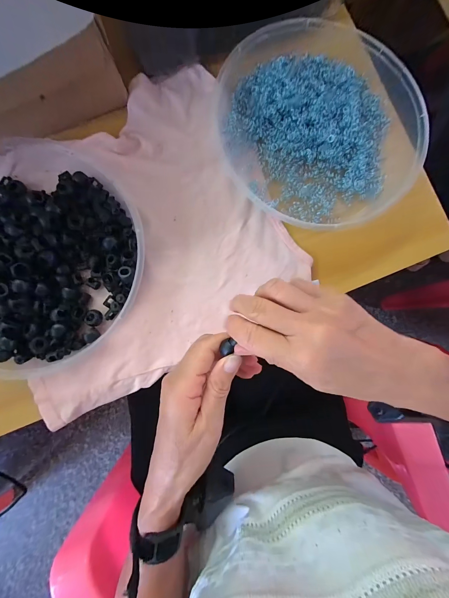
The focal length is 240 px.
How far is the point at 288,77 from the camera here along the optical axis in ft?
0.887

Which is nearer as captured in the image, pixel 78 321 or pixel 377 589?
pixel 377 589

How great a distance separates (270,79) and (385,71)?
139mm

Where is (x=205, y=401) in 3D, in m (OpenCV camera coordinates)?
(-0.015, 0.081, 0.191)

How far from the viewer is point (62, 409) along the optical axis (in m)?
0.264

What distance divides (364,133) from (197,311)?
0.281m

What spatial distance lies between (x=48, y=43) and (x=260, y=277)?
0.287 meters

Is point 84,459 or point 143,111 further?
point 84,459

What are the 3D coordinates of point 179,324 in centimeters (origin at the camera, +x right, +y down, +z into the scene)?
(-5.0, 2.9, 27.6)

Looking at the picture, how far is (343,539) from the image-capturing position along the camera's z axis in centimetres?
19.3

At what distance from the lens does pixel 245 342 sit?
7.18 inches

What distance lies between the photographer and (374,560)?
0.174m

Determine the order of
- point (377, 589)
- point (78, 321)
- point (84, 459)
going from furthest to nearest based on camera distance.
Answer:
point (84, 459), point (78, 321), point (377, 589)

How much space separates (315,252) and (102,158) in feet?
0.870

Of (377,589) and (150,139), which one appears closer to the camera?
(377,589)

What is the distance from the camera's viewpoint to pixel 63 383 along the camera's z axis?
26.5 cm

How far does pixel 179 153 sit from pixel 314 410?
1.354 feet

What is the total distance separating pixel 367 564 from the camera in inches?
6.84

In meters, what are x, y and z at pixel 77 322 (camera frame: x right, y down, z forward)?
(-0.158, 0.026, 0.262)

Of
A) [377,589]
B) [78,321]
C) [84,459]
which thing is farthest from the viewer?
[84,459]

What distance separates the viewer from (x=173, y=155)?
0.288 m

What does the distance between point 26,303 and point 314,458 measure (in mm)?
370

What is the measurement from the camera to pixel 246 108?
0.279 m
